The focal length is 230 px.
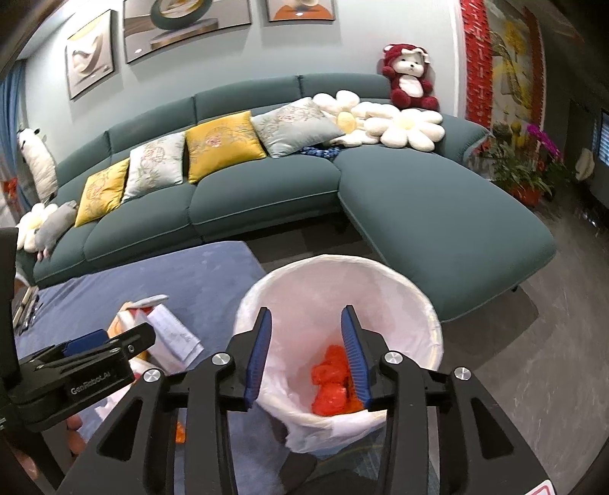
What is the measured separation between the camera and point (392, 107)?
1276 millimetres

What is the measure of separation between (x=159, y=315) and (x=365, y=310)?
35.6cm

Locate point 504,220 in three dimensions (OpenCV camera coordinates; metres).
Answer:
(0.688, -0.122, 0.600)

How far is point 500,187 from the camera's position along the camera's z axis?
3.900 feet

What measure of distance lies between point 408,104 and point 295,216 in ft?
4.020

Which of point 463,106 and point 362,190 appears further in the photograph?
point 463,106

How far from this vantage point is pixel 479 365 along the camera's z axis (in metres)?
0.625

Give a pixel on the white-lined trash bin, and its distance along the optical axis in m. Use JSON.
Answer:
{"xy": [400, 289], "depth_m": 0.315}

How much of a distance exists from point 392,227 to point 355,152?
0.629m

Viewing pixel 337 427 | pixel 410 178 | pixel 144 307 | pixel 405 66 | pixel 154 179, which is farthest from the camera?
pixel 405 66

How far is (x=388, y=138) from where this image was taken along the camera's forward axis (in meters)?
1.156

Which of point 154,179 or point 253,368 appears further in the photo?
point 154,179

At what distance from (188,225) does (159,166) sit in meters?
0.478

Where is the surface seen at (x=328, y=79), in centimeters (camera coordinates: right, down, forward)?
(15.0, -120.6, 128.3)

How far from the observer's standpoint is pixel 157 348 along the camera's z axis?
285 mm

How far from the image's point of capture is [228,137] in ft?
3.676

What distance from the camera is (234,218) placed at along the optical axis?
984 millimetres

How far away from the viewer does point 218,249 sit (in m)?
0.556
